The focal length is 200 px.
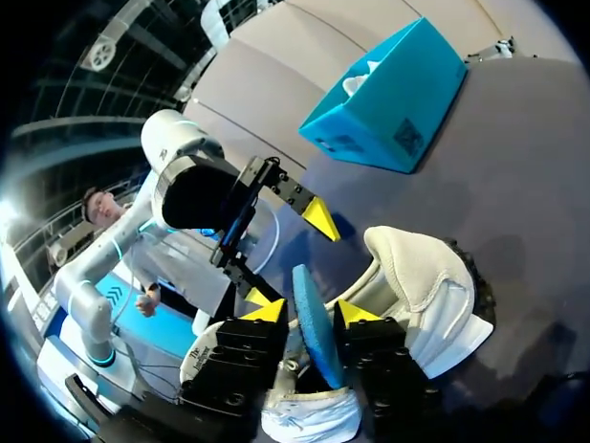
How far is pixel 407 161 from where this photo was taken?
0.816 ft

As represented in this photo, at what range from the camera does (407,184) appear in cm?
25.5

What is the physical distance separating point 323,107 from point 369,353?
61.9 cm

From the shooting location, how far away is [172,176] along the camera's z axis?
14.3 centimetres

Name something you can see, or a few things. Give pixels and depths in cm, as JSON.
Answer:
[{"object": "insole", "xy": [316, 337], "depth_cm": 8.4}]

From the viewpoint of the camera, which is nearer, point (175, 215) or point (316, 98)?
point (175, 215)

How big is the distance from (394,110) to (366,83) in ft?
0.175

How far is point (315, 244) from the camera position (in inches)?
16.42

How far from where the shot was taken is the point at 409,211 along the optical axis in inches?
9.01

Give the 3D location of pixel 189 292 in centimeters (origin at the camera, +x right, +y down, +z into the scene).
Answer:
(-51.6, 33.5, 83.8)

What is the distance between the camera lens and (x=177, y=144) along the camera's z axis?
210 millimetres

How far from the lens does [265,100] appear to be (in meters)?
1.504

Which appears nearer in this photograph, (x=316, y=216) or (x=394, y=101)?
(x=316, y=216)

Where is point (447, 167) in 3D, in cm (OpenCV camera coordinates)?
(19.3, -7.1, 19.6)

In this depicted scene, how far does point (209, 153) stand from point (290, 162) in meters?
1.636

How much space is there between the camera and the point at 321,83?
1.418 m

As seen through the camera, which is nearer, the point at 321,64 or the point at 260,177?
the point at 260,177

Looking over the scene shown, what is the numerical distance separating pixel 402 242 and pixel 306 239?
0.384 meters
